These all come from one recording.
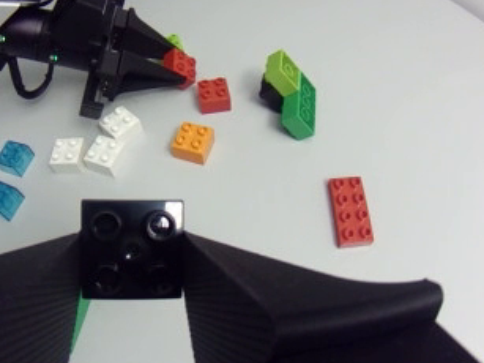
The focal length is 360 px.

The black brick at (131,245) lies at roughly 112 millimeters from the camera.
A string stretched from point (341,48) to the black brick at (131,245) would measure 405 millimeters.
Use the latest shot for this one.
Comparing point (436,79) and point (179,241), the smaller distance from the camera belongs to point (179,241).
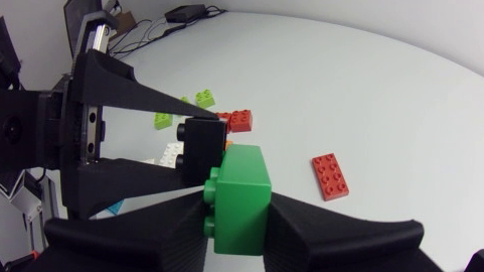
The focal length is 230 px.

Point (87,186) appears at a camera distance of 103 millimeters.
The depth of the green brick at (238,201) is 77 millimeters.
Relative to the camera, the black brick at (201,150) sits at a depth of 106 millimeters.
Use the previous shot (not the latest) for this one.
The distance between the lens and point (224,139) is 354 millimeters.
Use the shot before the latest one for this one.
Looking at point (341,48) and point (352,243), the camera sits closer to point (352,243).
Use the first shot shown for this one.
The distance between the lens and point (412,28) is 456 millimeters.
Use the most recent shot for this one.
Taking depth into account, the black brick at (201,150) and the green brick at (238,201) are 37 millimeters apart.
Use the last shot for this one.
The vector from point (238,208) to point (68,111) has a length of 114 millimeters.
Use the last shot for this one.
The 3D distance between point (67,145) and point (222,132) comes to 96 millimeters.
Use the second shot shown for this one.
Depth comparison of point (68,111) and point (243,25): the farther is point (243,25).
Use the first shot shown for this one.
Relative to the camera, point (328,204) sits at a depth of 318 millimeters.
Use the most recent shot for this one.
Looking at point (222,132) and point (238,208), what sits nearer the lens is point (238,208).
